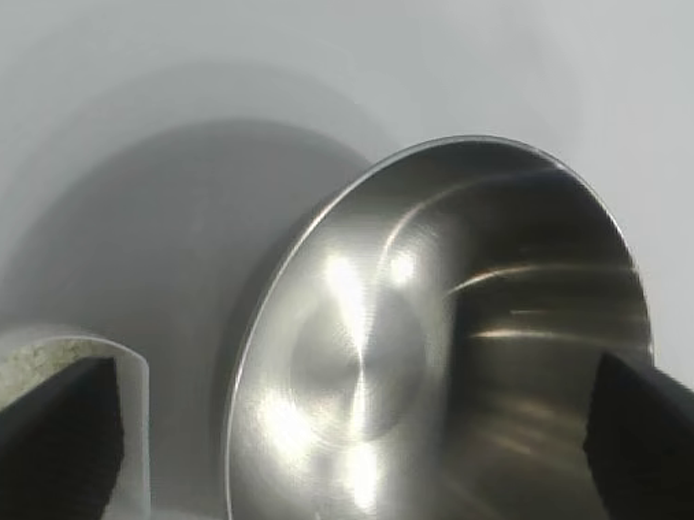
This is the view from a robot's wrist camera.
measured depth of the spot at column 253, row 476: 32.3 centimetres.
measured depth of the spot at column 425, row 107: 38.6 centimetres.
depth of the spot at column 388, row 221: 34.3 centimetres.
range the spot at column 2, row 457 to the spot at column 294, row 132: 27.3 centimetres.
